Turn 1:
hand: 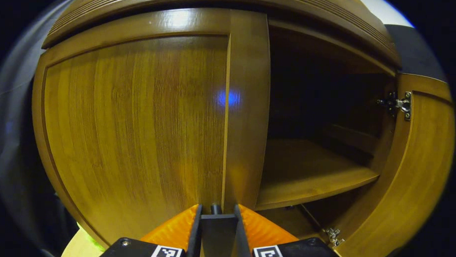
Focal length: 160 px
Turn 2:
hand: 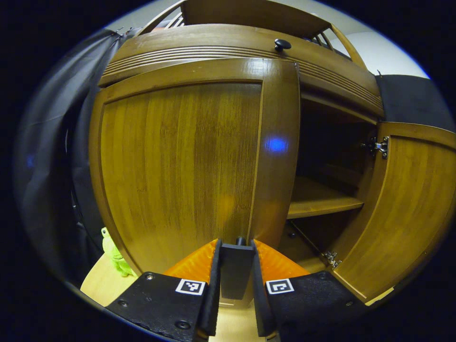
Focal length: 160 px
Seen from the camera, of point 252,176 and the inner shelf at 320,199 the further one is the inner shelf at 320,199.
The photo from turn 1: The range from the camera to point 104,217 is 12.8 centimeters.
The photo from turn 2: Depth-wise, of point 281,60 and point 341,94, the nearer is point 281,60.
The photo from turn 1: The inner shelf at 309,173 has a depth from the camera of 21.6 centimeters.
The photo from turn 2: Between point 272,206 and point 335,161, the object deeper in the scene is point 335,161.
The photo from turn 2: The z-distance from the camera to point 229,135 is 12.8 centimeters.
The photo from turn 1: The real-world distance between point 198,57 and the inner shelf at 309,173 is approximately 23.1 centimeters.
